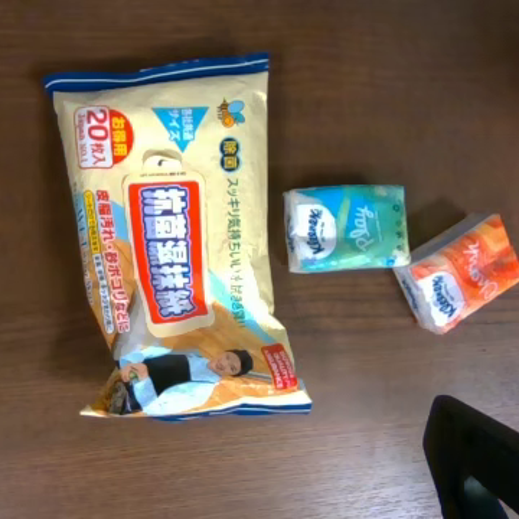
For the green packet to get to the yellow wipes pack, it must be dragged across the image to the left.
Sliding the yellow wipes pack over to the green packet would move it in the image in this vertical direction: down.
